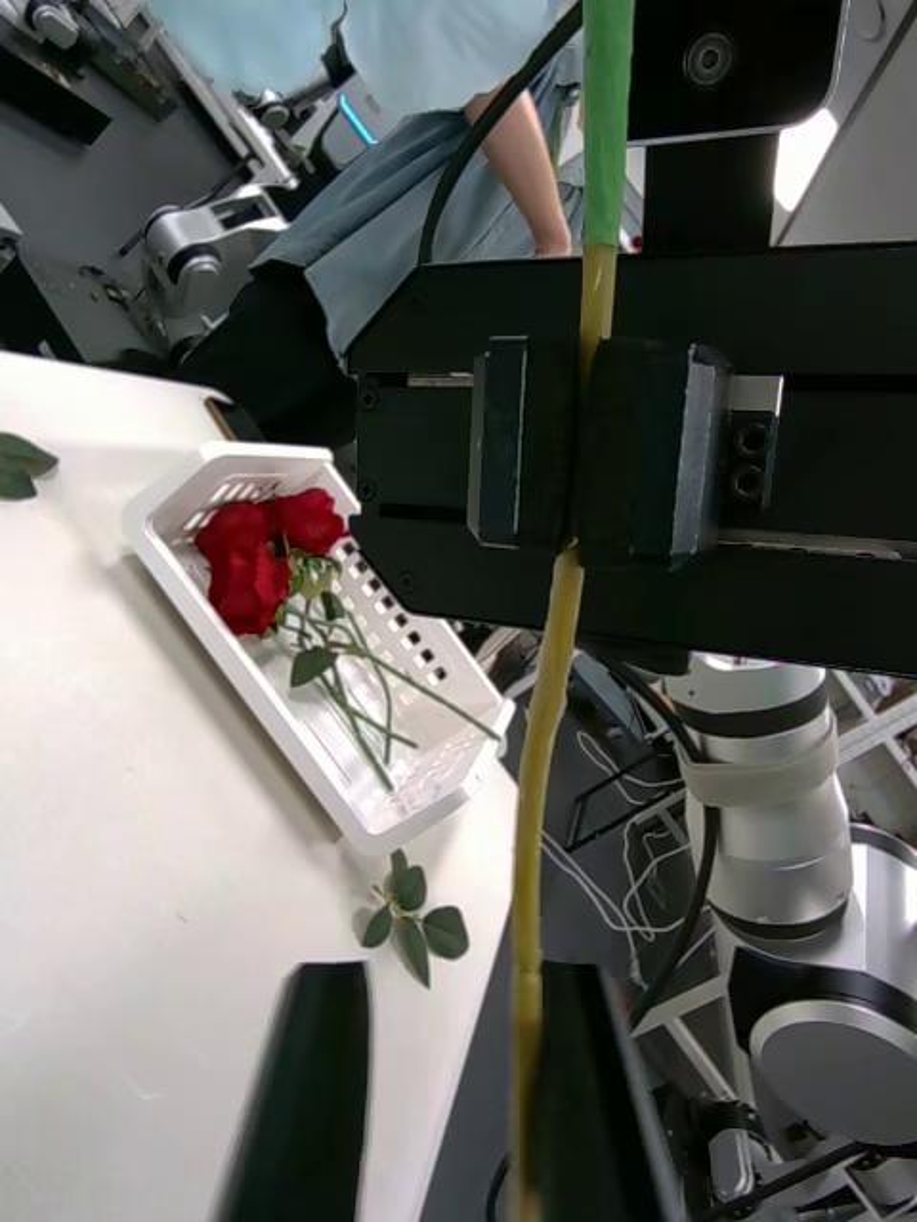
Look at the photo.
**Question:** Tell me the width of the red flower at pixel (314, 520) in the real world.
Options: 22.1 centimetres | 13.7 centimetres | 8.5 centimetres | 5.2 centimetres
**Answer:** 5.2 centimetres

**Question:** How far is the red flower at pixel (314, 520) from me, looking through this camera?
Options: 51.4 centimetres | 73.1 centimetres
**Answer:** 73.1 centimetres

